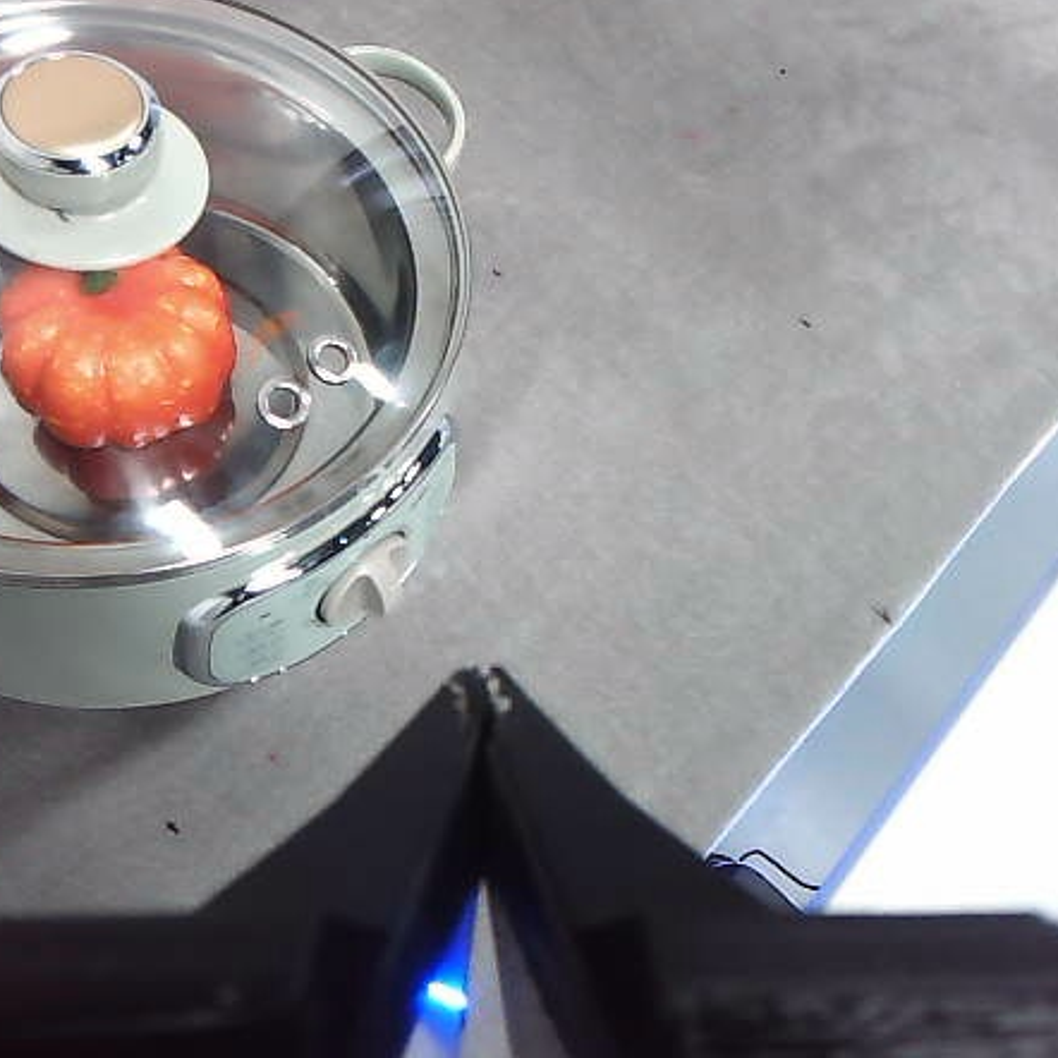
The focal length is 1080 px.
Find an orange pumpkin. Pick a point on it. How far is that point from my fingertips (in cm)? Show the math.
Where the fingertips would meet: pixel (479, 704), depth ≈ 13.3 cm
Orange pumpkin: pixel (118, 357), depth ≈ 35.0 cm
Forward = object depth - fingertip depth = 35.0 - 13.3 = 21.7 cm
Right of the fingertips ≈ -11.6 cm
Down from the fingertips ≈ -6.8 cm
Straight-line distance = sqrt(forward^2 + right^2 + down^2) = sqrt(21.7^2 + (-11.6)^2 + (-6.8)^2) = 25.5 cm
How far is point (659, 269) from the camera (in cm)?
57.1
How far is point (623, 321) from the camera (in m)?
0.552
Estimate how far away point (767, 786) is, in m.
0.453
